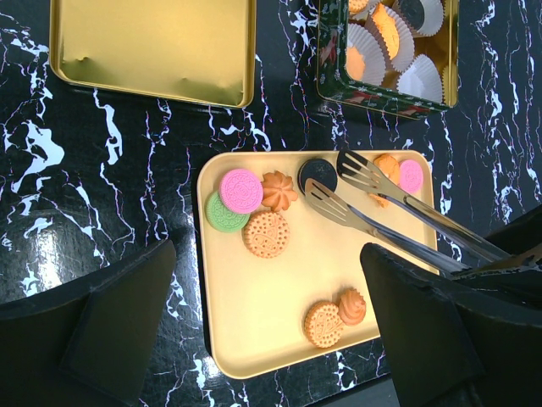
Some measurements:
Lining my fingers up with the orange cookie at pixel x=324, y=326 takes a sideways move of 2.3in to the right.
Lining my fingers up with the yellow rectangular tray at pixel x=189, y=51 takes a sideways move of 3.1in to the left.
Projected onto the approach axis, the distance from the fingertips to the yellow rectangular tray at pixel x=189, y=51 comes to 9.3in.
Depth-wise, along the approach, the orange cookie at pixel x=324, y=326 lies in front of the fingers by 2.0in.
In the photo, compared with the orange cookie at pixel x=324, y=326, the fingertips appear higher.
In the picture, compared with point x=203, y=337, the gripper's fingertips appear higher.
